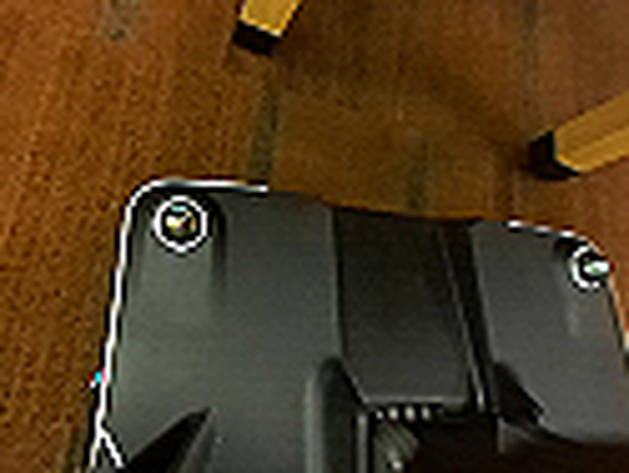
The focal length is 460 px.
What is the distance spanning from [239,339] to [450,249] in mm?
307

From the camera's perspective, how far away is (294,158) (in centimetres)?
84.7

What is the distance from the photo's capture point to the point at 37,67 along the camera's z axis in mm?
711

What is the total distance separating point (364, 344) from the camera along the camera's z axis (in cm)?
50.6

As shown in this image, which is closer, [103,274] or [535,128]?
[103,274]

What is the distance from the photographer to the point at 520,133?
1084 mm

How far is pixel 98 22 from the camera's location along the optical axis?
76.5 cm

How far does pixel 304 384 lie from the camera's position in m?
0.456

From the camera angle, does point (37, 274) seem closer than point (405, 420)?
No

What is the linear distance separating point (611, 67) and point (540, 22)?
0.234 metres

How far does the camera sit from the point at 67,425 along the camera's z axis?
0.610m

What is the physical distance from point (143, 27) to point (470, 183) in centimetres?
71.5

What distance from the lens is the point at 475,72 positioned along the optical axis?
1076 millimetres

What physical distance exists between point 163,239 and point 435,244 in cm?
35.0

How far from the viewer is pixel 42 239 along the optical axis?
0.654 meters

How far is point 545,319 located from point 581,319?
5.9cm

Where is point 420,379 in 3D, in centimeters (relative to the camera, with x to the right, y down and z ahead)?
(11.6, 15.9, 51.6)

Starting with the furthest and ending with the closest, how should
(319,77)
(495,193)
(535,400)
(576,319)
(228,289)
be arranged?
(495,193) > (319,77) > (576,319) > (535,400) > (228,289)

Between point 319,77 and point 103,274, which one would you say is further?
point 319,77

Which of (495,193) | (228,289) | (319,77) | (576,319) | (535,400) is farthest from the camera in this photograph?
(495,193)

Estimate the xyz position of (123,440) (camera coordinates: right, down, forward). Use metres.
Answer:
(-0.167, 0.178, 0.387)

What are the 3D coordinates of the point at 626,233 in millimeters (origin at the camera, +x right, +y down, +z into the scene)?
(735, -6, 1137)

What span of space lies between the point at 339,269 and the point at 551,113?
34.36 inches
